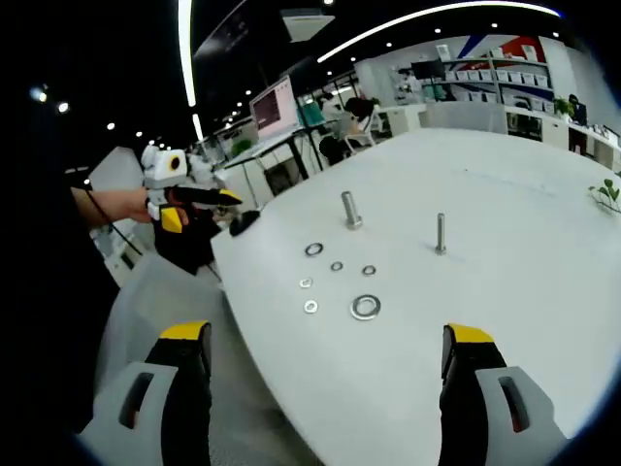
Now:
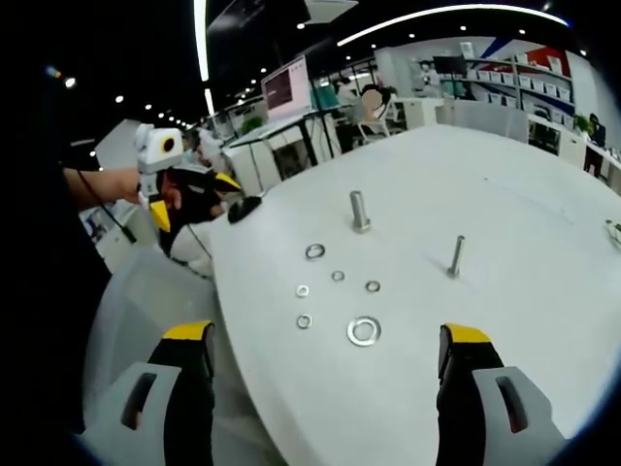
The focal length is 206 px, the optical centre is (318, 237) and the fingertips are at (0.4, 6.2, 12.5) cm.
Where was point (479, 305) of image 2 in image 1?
[468, 276]
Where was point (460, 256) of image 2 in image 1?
[443, 233]
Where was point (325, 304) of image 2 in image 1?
[327, 291]
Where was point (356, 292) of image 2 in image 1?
[354, 277]
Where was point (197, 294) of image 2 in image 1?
[205, 300]
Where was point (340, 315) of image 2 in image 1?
[341, 297]
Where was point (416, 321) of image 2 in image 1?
[412, 296]
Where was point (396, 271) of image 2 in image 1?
[389, 256]
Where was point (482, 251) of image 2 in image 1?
[466, 231]
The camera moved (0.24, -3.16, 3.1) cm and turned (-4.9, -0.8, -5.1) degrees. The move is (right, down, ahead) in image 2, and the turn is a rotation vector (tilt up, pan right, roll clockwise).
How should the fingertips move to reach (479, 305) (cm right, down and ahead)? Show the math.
Same point in image 1: (468, 276)
Lens distortion: too large to triangulate
Depth by eye ~ 16.7 cm
Right of the camera ~ 17.8 cm
Down from the camera ~ 7.5 cm
Offset = (right, down, depth) - fingertips = (17.8, 7.5, 16.7) - (0.4, 6.2, 12.5) = (17.4, 1.3, 4.2) cm
Would closing now pinch that exact spot? no
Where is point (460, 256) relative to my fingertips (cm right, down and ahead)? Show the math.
Same point in image 1: (443, 233)
Lens distortion: too large to triangulate
Depth by eye ~ 19.2 cm
Right of the camera ~ 16.0 cm
Down from the camera ~ 2.2 cm
Offset = (right, down, depth) - fingertips = (16.0, 2.2, 19.2) - (0.4, 6.2, 12.5) = (15.6, -4.0, 6.7) cm
Would closing now pinch that exact spot? no
